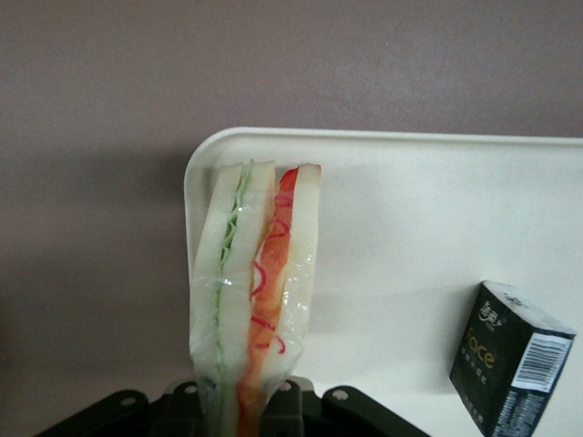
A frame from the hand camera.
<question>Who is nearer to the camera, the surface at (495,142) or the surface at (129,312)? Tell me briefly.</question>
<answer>The surface at (495,142), by the look of it.</answer>
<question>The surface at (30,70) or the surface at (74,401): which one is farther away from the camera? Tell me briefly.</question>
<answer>Farther: the surface at (74,401)</answer>
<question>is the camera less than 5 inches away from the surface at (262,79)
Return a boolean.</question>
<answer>False</answer>
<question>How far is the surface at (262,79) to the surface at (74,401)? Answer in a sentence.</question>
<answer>It's about 10.3 inches.</answer>
